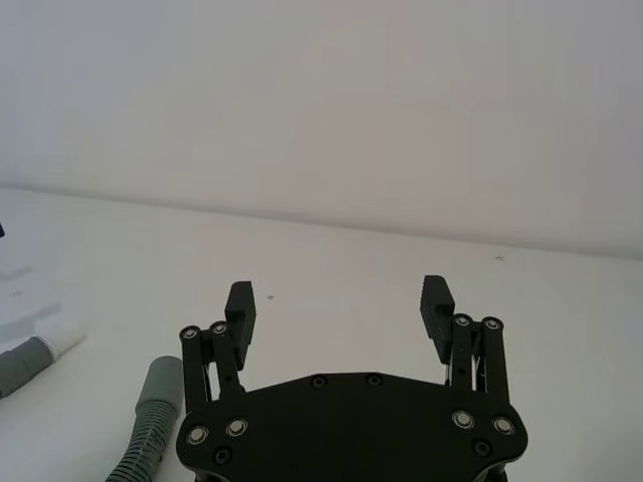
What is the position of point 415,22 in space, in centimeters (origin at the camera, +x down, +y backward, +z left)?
(-21.5, -38.6, -9.1)

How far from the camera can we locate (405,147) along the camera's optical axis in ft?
1.471

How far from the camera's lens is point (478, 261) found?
44.8cm

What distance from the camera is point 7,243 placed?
43.9 centimetres

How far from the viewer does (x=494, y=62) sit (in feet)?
1.292

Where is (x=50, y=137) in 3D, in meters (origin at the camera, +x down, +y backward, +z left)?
(-0.141, -0.533, 0.372)

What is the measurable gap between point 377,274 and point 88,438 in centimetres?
28.1

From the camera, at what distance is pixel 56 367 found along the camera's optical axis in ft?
0.992

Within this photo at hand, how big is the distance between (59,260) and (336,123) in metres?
0.334

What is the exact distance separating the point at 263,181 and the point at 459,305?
0.280 meters

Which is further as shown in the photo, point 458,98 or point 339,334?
point 458,98

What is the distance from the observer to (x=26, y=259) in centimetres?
41.6

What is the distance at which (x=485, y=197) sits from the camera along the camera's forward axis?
468 millimetres

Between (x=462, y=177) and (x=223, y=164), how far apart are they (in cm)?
29.5

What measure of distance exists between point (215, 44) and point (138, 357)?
32.9 cm

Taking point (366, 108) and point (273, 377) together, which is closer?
point (273, 377)

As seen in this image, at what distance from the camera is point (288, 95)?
1.443ft

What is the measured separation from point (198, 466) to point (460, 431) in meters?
0.067

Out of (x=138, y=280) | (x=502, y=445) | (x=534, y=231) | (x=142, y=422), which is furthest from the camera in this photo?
(x=534, y=231)

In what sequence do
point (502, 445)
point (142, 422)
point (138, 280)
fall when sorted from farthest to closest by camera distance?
point (138, 280) → point (142, 422) → point (502, 445)

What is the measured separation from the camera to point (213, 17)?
0.411 metres

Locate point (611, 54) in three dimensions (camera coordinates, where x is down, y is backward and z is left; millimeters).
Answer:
(-180, -378, -278)
